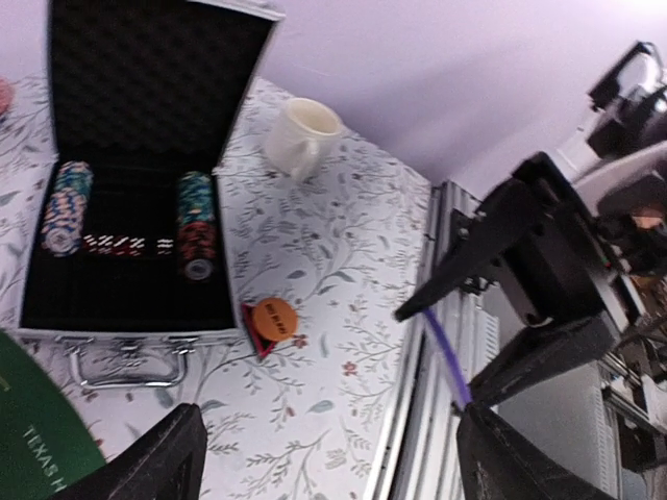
<question>To move the open silver black-lined case at pixel <136, 297> away from the middle of the image, do I slide it right or left?</question>
<answer>left</answer>
<question>If objects in the photo were listed from top to bottom, which of the small orange round button at pixel <275, 319> or the cream mug would come later?</question>
<answer>the small orange round button</answer>
<question>As a diptych made by cutting this image in two, which panel omits the part of the open silver black-lined case at pixel <136, 297>, left or right?</question>
<answer>right</answer>
